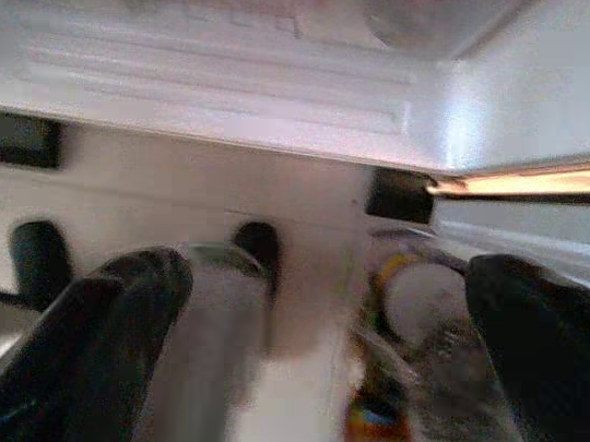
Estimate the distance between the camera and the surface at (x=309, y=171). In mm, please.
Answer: 618 mm.
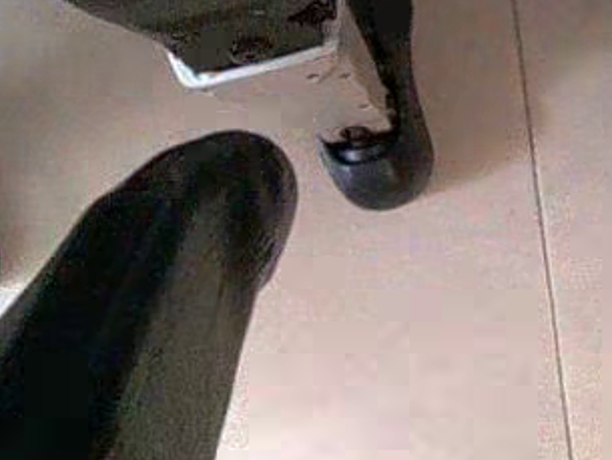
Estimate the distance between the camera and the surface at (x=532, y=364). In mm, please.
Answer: 566 mm.
